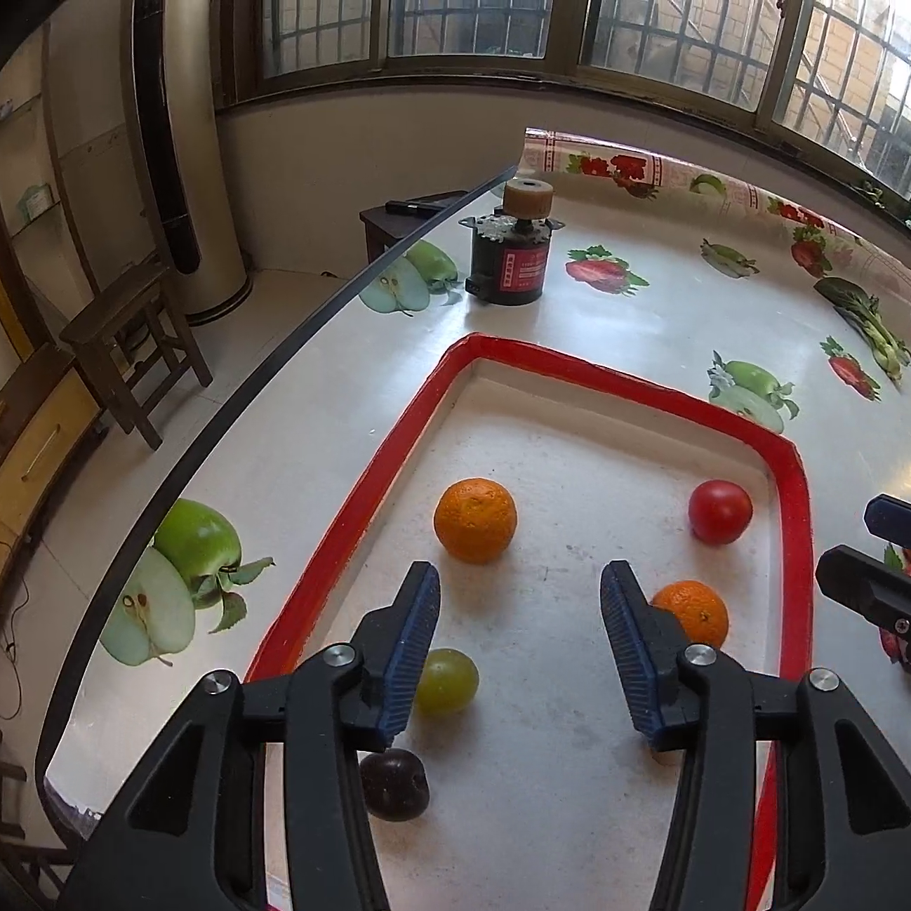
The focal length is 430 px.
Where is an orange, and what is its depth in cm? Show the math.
Pixel: (476, 514)
Endpoints: (456, 557), (494, 481)
Span in pixels = √((494 - 456)² + (557 - 481)²) = 85 px
Physical span ≈ 3.5 cm
Depth = focal length · physical span / span in pixels = 430 · 3.5 / 85 = 17.7 cm
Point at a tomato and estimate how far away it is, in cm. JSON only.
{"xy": [721, 511], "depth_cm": 18.6}
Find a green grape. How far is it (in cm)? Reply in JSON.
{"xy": [448, 682], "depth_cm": 13.6}
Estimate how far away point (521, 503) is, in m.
0.207
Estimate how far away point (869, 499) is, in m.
0.236
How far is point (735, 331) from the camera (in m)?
0.331
